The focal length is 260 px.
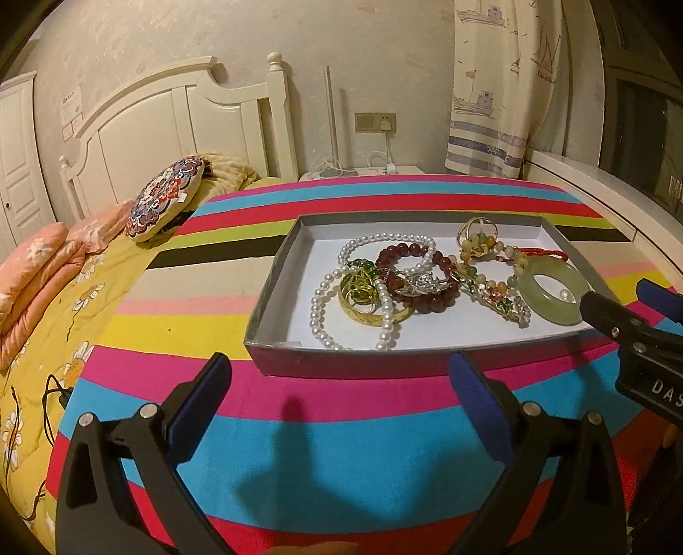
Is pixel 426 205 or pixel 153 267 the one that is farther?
pixel 426 205

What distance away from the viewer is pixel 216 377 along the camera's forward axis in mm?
92

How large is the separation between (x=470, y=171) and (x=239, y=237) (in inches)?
30.86

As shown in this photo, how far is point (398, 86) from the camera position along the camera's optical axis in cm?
85.5

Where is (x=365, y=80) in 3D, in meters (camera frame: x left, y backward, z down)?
(-0.102, -0.847, -0.817)

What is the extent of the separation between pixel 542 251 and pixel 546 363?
11.0cm

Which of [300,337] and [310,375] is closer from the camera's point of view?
[310,375]

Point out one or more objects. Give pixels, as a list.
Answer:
- pearl necklace (316, 300)

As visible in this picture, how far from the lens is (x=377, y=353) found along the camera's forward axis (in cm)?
13.1

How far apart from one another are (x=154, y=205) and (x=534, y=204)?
3.235ft

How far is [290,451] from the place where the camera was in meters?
0.118

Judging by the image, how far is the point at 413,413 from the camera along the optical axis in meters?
0.131

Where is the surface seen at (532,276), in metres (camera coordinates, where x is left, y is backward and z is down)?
(-0.161, -0.178, -0.004)

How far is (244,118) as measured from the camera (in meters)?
0.883

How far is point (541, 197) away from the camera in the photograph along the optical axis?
14.95 inches

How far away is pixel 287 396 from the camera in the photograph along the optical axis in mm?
146

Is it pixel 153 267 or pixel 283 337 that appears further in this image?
pixel 153 267

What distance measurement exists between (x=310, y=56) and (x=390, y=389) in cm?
116.6
